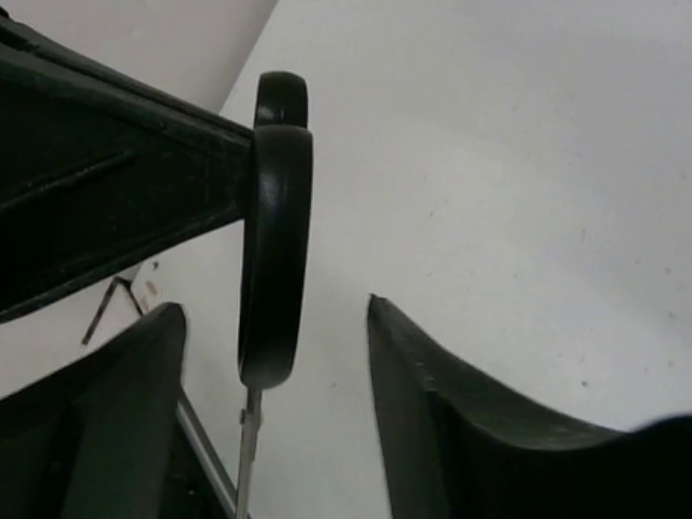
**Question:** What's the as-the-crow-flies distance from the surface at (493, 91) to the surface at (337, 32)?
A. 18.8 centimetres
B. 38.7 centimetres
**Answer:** A

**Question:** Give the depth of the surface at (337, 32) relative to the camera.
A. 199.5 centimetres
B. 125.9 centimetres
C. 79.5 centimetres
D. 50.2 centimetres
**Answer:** D

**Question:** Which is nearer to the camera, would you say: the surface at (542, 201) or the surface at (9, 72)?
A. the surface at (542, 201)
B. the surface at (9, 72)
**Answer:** B

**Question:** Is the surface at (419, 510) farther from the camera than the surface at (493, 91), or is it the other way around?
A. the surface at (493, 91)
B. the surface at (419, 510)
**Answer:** A

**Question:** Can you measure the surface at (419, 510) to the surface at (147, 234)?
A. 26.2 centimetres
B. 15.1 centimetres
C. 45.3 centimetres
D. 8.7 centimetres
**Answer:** D

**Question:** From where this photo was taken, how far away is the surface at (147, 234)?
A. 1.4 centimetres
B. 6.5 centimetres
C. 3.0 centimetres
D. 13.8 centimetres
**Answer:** D

